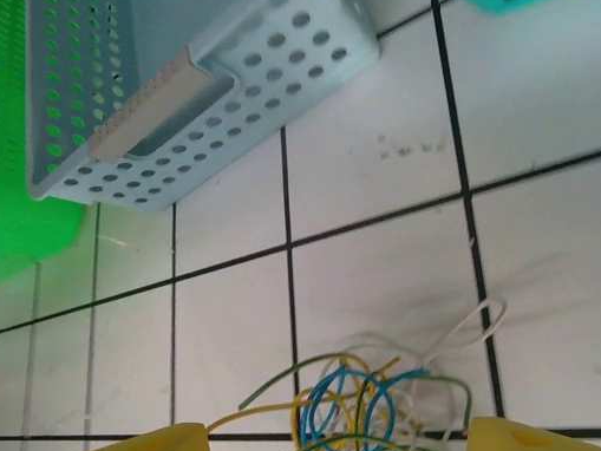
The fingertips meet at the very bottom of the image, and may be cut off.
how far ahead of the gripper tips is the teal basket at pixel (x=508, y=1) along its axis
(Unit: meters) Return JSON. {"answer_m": 0.15}
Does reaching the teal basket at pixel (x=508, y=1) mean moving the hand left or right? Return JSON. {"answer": "right"}
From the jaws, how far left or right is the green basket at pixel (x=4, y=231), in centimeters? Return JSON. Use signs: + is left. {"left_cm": 23}
